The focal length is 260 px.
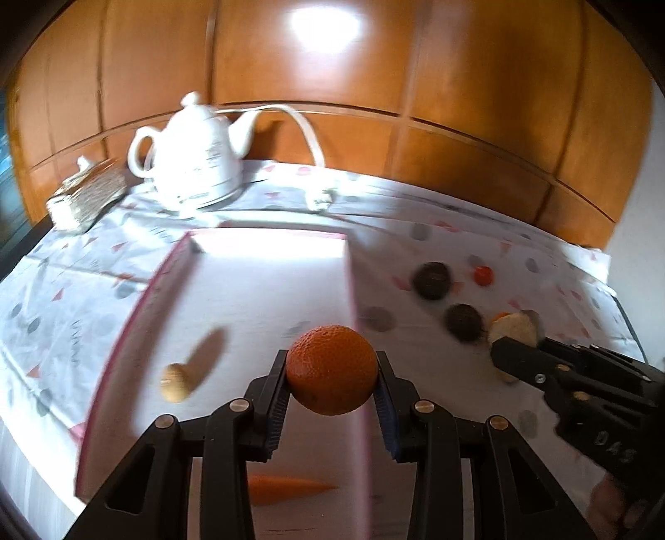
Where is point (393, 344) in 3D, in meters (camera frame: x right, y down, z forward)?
(0.055, 0.048, 0.214)

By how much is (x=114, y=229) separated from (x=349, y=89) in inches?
18.89

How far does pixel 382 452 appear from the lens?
5.74 inches

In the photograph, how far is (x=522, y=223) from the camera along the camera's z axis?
45.1 cm

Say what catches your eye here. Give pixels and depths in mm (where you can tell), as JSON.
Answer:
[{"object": "small tan fruit", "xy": [177, 382], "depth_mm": 143}, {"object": "white kettle", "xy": [193, 154], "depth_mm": 290}, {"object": "patterned box", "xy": [85, 200]}]

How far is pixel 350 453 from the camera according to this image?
0.14m

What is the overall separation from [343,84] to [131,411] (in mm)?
532

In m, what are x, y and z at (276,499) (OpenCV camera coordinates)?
(-0.031, 0.119, 0.106)

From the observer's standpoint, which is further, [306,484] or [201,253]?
[201,253]

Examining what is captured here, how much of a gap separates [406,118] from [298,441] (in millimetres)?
506

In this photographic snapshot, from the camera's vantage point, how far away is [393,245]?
322 mm

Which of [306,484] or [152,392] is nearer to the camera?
[306,484]

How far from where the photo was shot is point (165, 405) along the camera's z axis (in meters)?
0.15

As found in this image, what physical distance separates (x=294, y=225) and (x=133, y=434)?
29.0 cm

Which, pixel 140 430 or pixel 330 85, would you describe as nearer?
pixel 140 430

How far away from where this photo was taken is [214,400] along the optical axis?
0.518 ft

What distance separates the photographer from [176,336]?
0.19m

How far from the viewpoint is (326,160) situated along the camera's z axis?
451 mm
